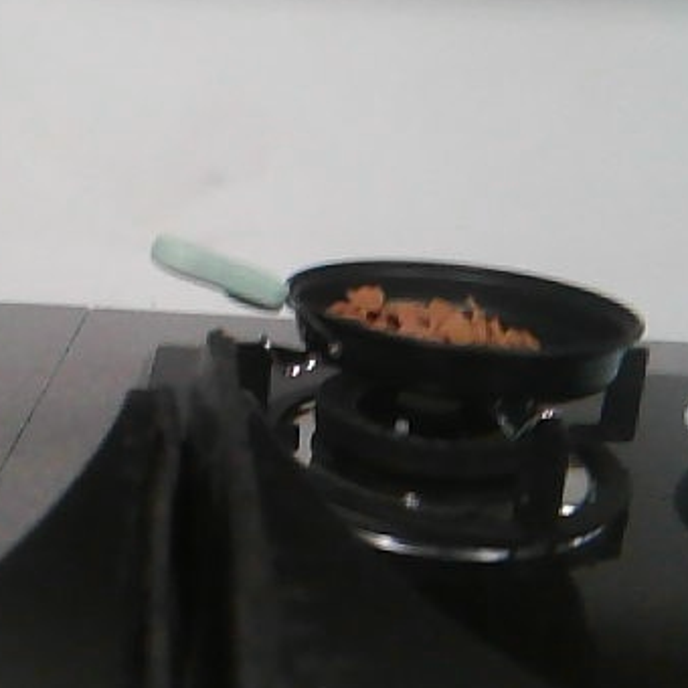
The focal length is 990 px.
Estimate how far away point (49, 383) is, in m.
0.61
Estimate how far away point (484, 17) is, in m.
0.71
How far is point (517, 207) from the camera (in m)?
0.74
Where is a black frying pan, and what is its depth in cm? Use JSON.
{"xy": [531, 300], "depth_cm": 52.9}
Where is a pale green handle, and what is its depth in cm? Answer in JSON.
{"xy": [243, 280], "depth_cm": 41.2}
